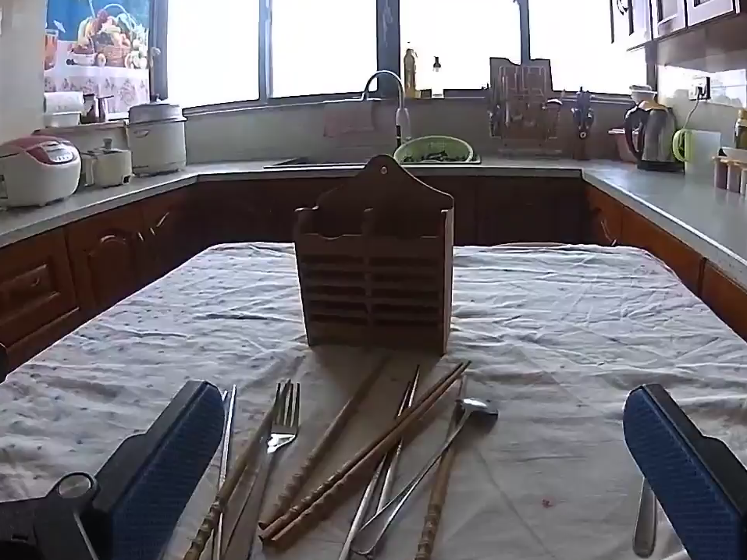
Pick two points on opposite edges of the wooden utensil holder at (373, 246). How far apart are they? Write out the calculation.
Actual size ≈ 13.9 cm
Edge pixels: (296, 250), (451, 255)
Size in the image = √((451 − 296)² + (255 − 250)²) = 155 px
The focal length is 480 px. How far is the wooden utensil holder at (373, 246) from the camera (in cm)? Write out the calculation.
Depth = focal length × actual size ÷ size in the image = 480 × 13.9 ÷ 155 = 43.0 cm
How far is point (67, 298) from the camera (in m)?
1.054
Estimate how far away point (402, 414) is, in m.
0.319
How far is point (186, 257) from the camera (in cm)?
163.1
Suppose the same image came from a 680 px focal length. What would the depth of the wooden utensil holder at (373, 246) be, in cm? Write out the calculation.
Depth = focal length × actual size ÷ size in the image = 680 × 13.9 ÷ 155 = 61.0 cm
